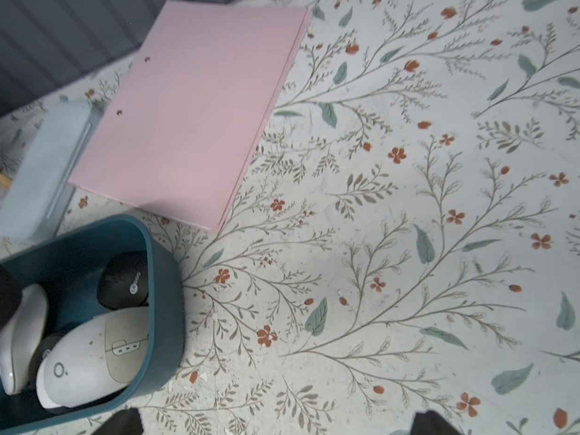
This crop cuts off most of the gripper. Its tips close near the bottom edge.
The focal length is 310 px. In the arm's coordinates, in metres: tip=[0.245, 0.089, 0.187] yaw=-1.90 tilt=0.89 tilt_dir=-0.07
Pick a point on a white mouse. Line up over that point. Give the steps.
White mouse: pixel (92, 361)
Going straight down, the gripper lands at: (345, 401)
Error right in the image ≈ -0.197 m
Error up in the image ≈ 0.027 m
Image right, in the arm's axes = (cos(yaw), sin(yaw)) = (cos(-1.90), sin(-1.90)) = (-0.323, -0.946)
Image up, in the arm's axes = (-sin(yaw), cos(yaw)) = (0.946, -0.323)
Move = error right * image right + error up * image up = -0.197 * (-0.323, -0.946) + 0.027 * (0.946, -0.323) = (0.089, 0.178) m
New position = tip + move = (0.245, 0.089) + (0.089, 0.178) = (0.334, 0.267) m
Distance to move = sqrt(0.089^2 + 0.178^2) = 0.199 m
Already lined up (within 0.02 m)? 0.199 >= 0.02, so no
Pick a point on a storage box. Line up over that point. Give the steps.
Storage box: pixel (164, 313)
Going straight down, the gripper lands at: (345, 401)
Error right in the image ≈ -0.147 m
Error up in the image ≈ 0.065 m
Image right, in the arm's axes = (cos(yaw), sin(yaw)) = (cos(-1.90), sin(-1.90)) = (-0.323, -0.946)
Image up, in the arm's axes = (-sin(yaw), cos(yaw)) = (0.946, -0.323)
Move = error right * image right + error up * image up = -0.147 * (-0.323, -0.946) + 0.065 * (0.946, -0.323) = (0.109, 0.118) m
New position = tip + move = (0.245, 0.089) + (0.109, 0.118) = (0.354, 0.207) m
Distance to move = sqrt(0.109^2 + 0.118^2) = 0.161 m
Already lined up (within 0.02 m)? 0.161 >= 0.02, so no
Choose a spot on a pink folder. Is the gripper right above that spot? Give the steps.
Pink folder: pixel (184, 115)
Going straight down, the gripper lands at: (345, 401)
Error right in the image ≈ -0.184 m
Error up in the image ≈ 0.313 m
Image right, in the arm's axes = (cos(yaw), sin(yaw)) = (cos(-1.90), sin(-1.90)) = (-0.323, -0.946)
Image up, in the arm's axes = (-sin(yaw), cos(yaw)) = (0.946, -0.323)
Move = error right * image right + error up * image up = -0.184 * (-0.323, -0.946) + 0.313 * (0.946, -0.323) = (0.356, 0.073) m
New position = tip + move = (0.245, 0.089) + (0.356, 0.073) = (0.601, 0.162) m
Distance to move = sqrt(0.356^2 + 0.073^2) = 0.363 m
Lined up (within 0.02 m)? 0.363 >= 0.02, so no
